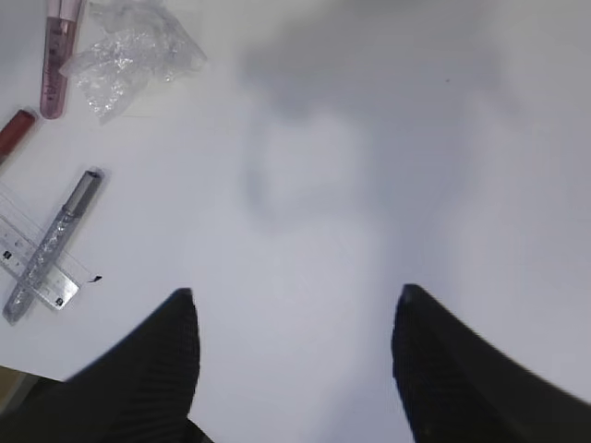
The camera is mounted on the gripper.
- Point <18, 329>: less than 20 centimetres from camera? (Y/N)
- N
- Is point <485, 79> at less than 70 centimetres from the camera? (Y/N)
- Y
- is point <486, 132> closer than 40 centimetres to the camera
(Y/N)
- Y
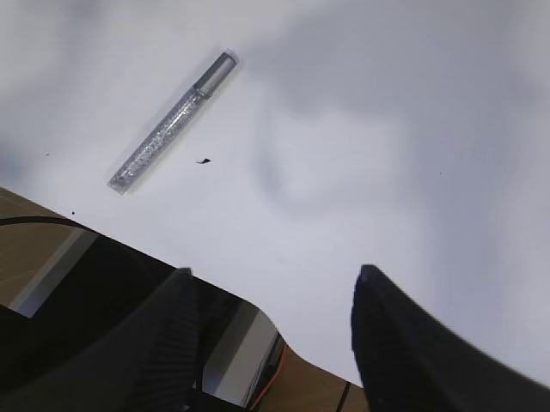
- Point <352, 111>: less than 10 centimetres from camera? (Y/N)
- N
- Is point <138, 205> at less than 20 centimetres from the camera? (Y/N)
- N
- is point <225, 177> closer than 15 centimetres to the camera
(Y/N)
- N
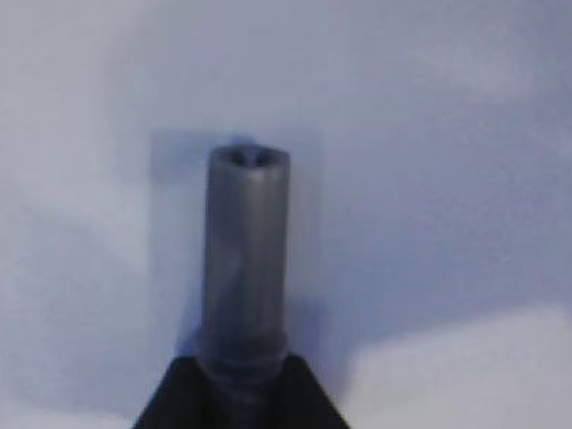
- Point <353, 188>: less than 20 centimetres from camera? (Y/N)
- Y
- Is point <538, 367> at less than 28 centimetres from the camera? (Y/N)
- Y
- is point <554, 280> closer than 6 centimetres to the camera
(Y/N)
- N
